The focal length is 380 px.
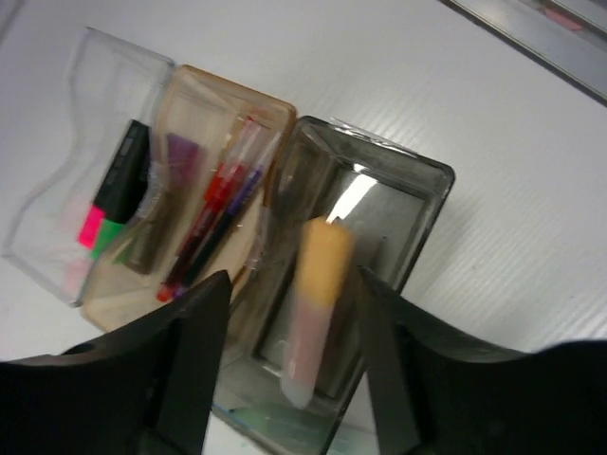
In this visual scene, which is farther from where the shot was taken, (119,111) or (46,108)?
(46,108)

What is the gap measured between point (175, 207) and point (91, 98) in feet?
0.486

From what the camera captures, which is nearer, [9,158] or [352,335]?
[352,335]

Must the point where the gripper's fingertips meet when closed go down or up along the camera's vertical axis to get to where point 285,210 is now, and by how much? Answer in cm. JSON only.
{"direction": "up", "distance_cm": 3.1}

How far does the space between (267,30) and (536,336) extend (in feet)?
0.876

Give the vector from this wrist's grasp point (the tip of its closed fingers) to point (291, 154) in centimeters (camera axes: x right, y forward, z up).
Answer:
(-0.2, 5.4, 6.0)

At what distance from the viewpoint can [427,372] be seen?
0.063 metres

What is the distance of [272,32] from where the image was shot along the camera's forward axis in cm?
27.3

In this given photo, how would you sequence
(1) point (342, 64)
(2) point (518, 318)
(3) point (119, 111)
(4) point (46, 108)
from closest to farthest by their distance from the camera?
(2) point (518, 318), (1) point (342, 64), (3) point (119, 111), (4) point (46, 108)

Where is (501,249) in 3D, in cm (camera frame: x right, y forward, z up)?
(11.3, 21.5, -1.1)

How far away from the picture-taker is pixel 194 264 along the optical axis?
0.266m

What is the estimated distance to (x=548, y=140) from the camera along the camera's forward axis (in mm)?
211

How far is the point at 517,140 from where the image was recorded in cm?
21.6

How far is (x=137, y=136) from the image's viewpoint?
279mm

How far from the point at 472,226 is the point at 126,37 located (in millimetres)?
313

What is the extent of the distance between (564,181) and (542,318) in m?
0.077

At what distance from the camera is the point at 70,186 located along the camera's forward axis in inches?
12.73

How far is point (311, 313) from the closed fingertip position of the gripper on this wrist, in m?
0.061

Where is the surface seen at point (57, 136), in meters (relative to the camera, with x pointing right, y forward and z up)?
(-0.222, 0.332, 0.084)

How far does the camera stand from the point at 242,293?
227mm

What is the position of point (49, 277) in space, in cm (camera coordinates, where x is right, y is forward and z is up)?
(-22.3, 32.4, -4.1)

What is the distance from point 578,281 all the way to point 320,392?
163 mm

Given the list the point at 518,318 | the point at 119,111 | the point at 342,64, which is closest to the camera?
the point at 518,318

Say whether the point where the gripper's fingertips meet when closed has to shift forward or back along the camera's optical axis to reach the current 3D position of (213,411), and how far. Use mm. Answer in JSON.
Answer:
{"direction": "forward", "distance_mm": 46}

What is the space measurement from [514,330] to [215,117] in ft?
0.730

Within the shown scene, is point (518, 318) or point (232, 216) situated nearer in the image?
point (518, 318)

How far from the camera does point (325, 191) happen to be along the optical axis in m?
0.245
